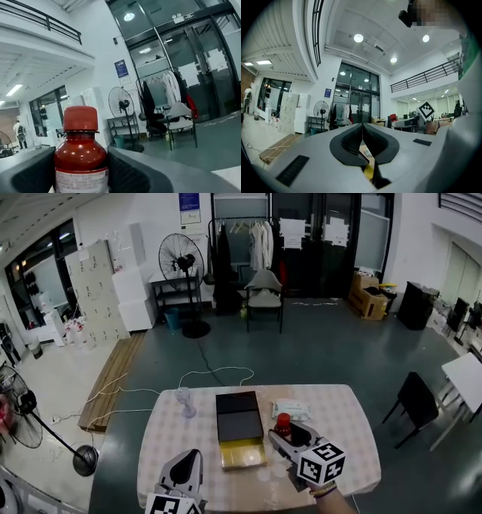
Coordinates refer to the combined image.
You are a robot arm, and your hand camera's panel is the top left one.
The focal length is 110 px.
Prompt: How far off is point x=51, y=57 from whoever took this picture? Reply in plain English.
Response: Approximately 2.02 meters.

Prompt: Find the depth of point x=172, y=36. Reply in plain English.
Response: Looks like 3.24 meters.

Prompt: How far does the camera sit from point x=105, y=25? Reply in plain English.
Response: About 3.42 meters.

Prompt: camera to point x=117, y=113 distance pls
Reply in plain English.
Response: I'd say 2.84 meters.

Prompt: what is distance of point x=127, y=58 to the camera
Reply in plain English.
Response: Roughly 3.29 meters from the viewpoint.

